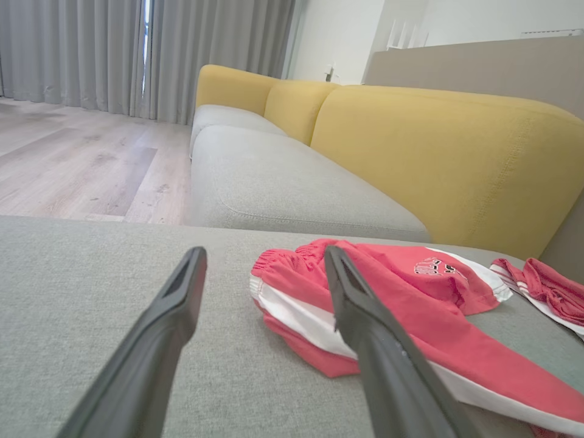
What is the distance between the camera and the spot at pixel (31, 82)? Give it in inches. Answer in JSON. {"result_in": 105.6}
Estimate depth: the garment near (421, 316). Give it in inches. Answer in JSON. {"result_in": 9.8}
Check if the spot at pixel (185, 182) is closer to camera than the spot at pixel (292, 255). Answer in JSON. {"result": false}
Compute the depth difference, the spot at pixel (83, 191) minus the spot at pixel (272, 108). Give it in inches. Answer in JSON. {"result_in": -47.4}
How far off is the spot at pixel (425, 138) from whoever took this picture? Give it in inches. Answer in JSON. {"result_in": 35.5}
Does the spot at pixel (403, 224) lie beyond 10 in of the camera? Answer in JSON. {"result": true}
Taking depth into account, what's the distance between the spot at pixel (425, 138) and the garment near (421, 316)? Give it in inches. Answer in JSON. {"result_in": 30.5}
